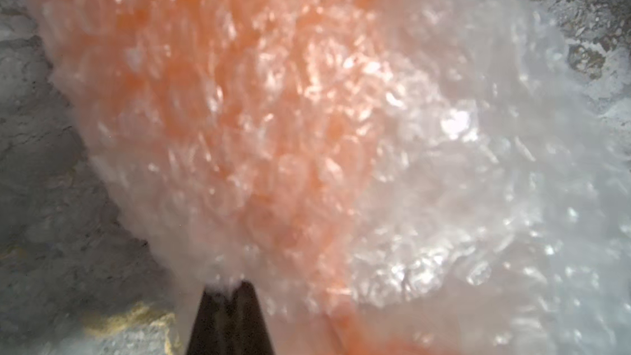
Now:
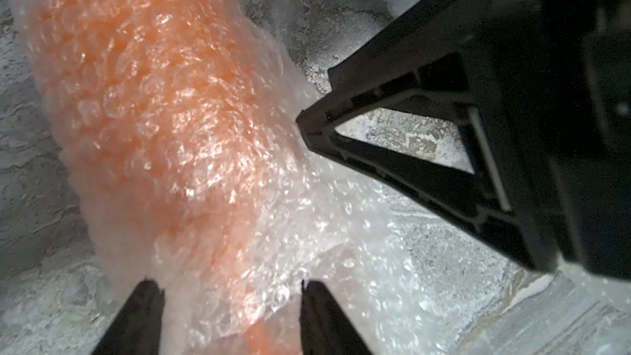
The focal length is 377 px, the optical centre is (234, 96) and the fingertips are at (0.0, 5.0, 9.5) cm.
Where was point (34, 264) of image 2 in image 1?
[66, 169]
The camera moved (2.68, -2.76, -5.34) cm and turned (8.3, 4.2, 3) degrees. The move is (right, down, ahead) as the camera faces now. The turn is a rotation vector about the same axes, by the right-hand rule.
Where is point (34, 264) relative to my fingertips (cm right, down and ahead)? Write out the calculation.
Match in image 1: (66, 169)
Lens distortion: small, but non-square pixels can throw off triangulation
Depth ≈ 17.3 cm
Right of the camera ≈ -9.2 cm
Down from the camera ≈ 7.2 cm
Offset = (right, down, depth) − fingertips = (-9.2, 7.2, 17.3) − (0.0, 5.0, 9.5) = (-9.2, 2.2, 7.8) cm
Between the fingers? no
